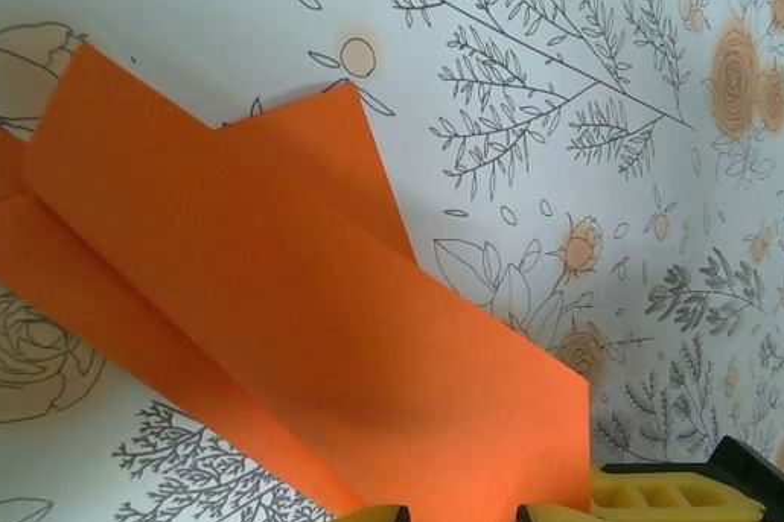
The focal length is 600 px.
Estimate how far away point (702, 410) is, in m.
0.256
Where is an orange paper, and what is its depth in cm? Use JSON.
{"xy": [273, 297], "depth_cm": 10.4}
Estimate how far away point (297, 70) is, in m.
0.116
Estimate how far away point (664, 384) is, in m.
0.230
